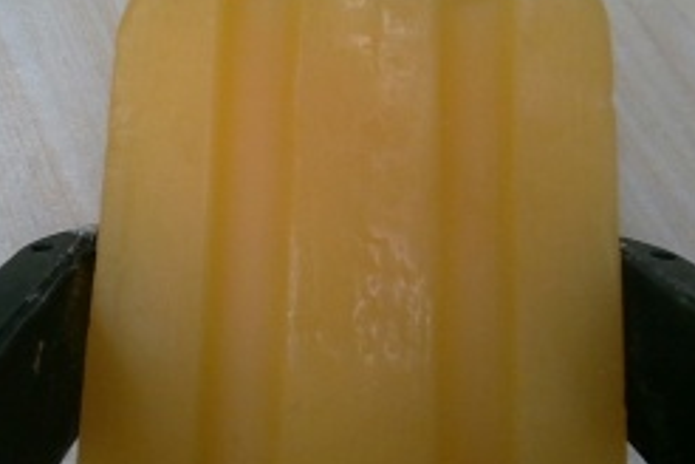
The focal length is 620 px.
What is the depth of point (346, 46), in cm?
8.1
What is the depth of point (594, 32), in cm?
8.9
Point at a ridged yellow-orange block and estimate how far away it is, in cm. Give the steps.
Pixel: (351, 383)
Edge pixels: (100, 257), (617, 257)
Size in pixels = 617 - 100 = 517 px
Real size: about 6.3 cm
Depth = focal length * real size / size in pixels = 620 * 6.3 / 517 = 7.6 cm
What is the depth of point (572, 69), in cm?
8.4
